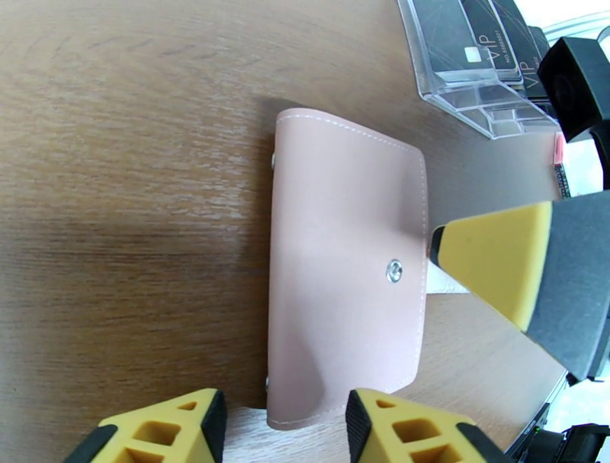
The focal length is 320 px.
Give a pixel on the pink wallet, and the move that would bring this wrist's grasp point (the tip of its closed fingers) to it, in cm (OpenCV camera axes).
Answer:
[343,266], offset (1.4, -4.0, 1.0)

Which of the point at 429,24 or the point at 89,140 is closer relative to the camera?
the point at 89,140

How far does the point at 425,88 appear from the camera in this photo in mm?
151

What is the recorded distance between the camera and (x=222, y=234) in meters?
0.10

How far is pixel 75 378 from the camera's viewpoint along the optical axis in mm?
75

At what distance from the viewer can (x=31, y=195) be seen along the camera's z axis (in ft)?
0.23

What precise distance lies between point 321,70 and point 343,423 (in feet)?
0.49

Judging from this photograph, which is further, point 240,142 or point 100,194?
point 240,142

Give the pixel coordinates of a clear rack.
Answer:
(487, 111)

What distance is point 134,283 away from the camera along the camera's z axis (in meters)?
0.09

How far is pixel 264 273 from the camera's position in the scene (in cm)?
10.7

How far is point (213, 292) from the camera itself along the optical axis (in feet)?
0.32

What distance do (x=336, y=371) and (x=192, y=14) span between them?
141mm

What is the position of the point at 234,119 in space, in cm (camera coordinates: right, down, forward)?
(-2.0, -4.1, 10.3)

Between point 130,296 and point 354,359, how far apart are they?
0.08 metres

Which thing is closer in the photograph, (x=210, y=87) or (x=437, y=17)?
(x=210, y=87)

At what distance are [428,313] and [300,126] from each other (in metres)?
0.11

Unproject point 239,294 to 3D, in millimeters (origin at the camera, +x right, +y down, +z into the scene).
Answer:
(-17, 18, 102)

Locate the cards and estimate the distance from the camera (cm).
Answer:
(487, 38), 12.6 cm

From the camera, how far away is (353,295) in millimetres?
103
